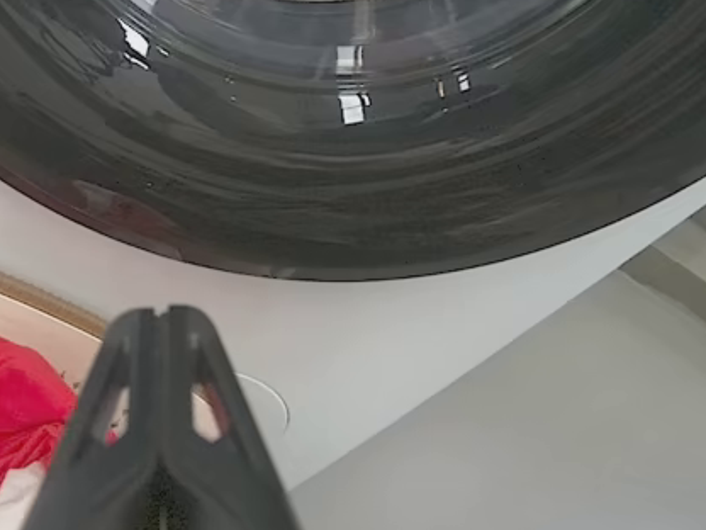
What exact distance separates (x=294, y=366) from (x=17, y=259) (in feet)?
0.62

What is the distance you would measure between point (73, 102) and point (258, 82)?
0.298ft

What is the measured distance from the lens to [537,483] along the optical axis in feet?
3.27

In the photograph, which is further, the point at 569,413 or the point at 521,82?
the point at 569,413

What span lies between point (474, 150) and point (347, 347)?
0.18 m

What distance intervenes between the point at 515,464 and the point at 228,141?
0.69 metres

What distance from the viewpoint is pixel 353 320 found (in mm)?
522

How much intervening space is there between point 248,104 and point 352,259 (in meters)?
0.10

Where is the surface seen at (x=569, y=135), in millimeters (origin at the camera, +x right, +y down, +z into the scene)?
(98, -61, 409)

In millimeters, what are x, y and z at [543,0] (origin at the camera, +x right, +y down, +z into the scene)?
(87, -124, 401)

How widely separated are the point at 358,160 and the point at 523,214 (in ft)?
0.28

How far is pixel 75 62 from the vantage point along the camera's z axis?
0.36m

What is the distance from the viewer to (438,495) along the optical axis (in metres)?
0.86

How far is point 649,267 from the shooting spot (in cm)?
162.5

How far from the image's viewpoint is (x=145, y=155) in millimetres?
393

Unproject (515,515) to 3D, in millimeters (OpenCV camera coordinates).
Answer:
(158, 254, 924)

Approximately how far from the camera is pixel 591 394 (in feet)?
4.00

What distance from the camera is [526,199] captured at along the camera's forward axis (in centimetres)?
42.5

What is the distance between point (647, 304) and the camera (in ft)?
5.22

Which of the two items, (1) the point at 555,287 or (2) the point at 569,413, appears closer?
(1) the point at 555,287
